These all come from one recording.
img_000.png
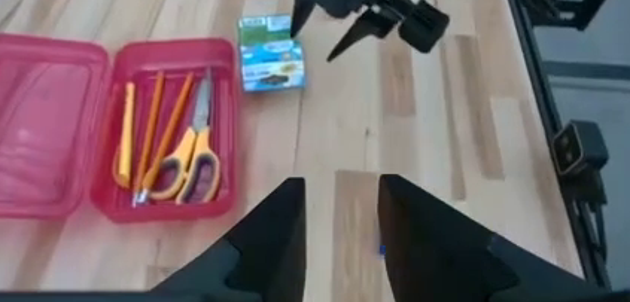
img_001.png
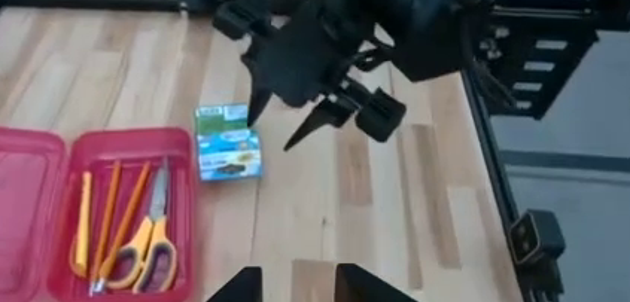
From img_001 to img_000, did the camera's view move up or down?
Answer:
Down
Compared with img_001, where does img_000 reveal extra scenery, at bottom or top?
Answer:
Bottom
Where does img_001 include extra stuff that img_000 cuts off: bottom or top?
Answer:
Top
